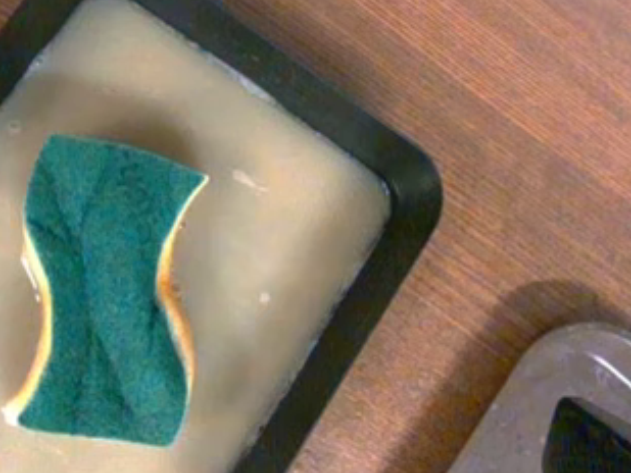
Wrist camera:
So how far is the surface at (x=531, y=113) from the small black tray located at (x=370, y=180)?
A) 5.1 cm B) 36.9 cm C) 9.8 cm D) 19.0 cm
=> C
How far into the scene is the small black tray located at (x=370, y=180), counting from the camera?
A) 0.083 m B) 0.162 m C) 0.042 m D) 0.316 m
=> D
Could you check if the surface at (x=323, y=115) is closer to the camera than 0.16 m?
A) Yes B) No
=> B
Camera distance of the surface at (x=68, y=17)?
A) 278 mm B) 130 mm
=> A
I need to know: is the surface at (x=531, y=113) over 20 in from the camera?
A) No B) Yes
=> A
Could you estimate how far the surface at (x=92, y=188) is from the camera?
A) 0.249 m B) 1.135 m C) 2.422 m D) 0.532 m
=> A
